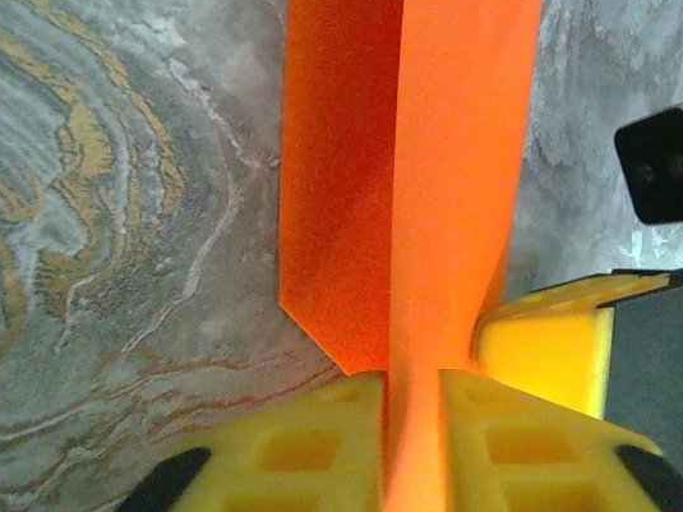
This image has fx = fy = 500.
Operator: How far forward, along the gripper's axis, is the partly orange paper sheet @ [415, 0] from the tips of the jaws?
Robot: 3.7 centimetres.
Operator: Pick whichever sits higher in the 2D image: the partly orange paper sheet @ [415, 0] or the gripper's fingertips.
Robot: The partly orange paper sheet @ [415, 0].
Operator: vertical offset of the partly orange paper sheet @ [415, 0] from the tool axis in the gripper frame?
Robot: 6.6 centimetres up.
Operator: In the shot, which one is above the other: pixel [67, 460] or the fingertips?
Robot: The fingertips.
